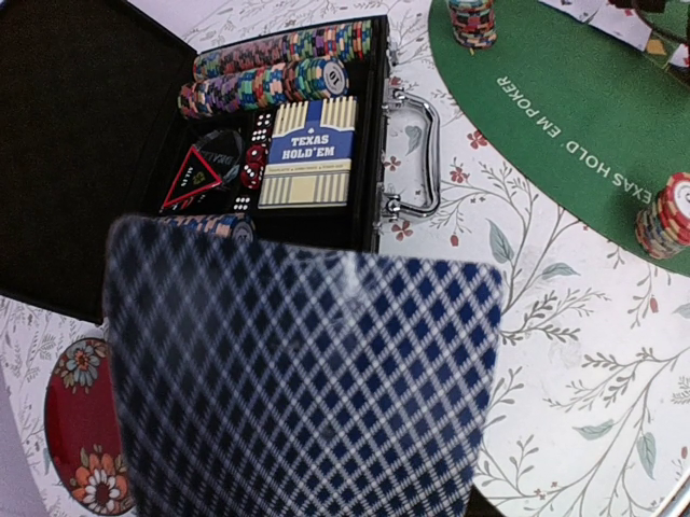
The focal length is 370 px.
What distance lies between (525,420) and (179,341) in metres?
0.209

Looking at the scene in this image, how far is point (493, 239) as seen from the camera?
0.226 metres

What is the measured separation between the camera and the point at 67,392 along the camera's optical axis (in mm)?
268

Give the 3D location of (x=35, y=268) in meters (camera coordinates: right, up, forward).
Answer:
(-0.229, -0.011, 0.209)

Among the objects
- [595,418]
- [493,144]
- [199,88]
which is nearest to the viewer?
[595,418]

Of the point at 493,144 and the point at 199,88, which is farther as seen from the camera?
the point at 199,88

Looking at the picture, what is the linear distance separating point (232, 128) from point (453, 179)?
0.194 m

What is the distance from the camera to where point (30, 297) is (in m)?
0.199

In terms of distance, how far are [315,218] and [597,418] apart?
225 mm

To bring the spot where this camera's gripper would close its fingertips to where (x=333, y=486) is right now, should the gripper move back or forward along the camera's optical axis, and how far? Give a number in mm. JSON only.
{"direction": "back", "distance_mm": 45}

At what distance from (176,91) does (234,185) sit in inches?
5.58

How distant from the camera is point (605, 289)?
194 mm

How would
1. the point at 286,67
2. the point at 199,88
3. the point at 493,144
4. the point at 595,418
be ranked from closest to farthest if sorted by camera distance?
1. the point at 595,418
2. the point at 493,144
3. the point at 286,67
4. the point at 199,88

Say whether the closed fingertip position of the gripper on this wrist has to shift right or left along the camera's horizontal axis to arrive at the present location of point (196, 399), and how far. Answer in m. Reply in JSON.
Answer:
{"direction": "left", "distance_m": 0.021}

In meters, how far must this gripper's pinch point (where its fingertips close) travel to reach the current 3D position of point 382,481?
0.049

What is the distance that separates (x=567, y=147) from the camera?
0.754ft

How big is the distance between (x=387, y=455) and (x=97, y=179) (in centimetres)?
31.3

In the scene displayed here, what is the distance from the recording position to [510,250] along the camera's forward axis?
0.725ft

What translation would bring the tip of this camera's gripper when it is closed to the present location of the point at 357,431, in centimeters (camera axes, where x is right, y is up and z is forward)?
(0.2, 2.6, -4.5)

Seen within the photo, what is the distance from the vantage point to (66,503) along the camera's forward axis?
0.240 metres

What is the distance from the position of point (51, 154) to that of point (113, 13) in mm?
160

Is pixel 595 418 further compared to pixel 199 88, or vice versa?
pixel 199 88

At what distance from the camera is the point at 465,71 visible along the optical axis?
275 millimetres

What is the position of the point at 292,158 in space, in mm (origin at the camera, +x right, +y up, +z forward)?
(-35, 68, 256)

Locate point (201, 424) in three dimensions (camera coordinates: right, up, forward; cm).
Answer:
(-2.1, -2.5, 4.8)

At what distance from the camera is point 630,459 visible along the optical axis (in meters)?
0.154

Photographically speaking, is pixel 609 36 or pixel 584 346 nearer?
pixel 584 346
